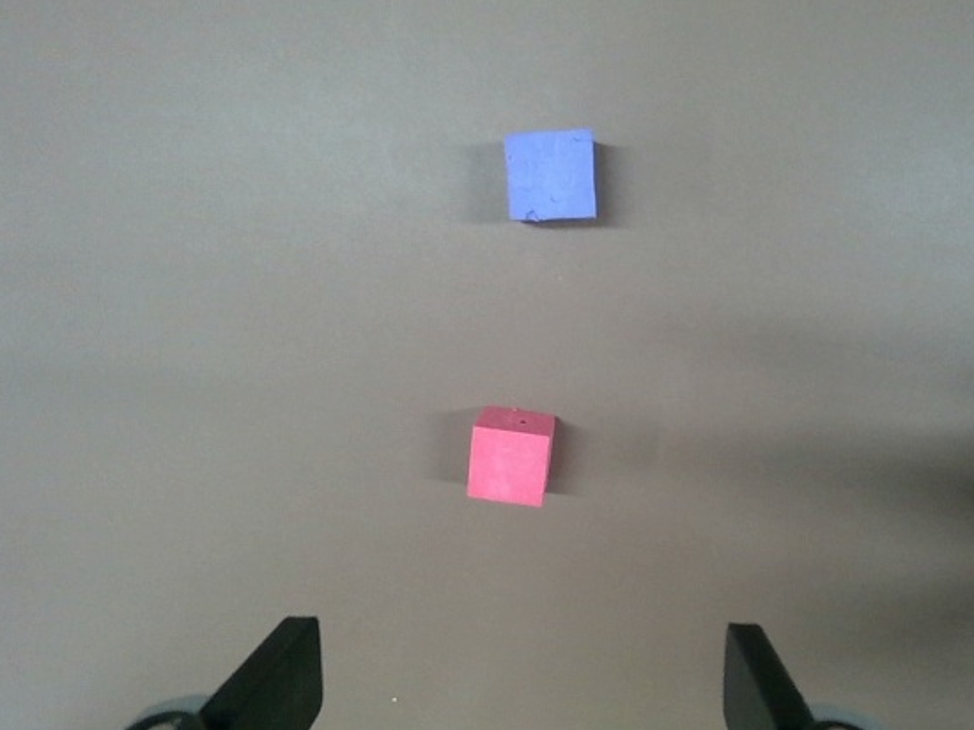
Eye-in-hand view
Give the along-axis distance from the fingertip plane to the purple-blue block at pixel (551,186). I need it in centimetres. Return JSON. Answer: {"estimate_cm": 33.4}
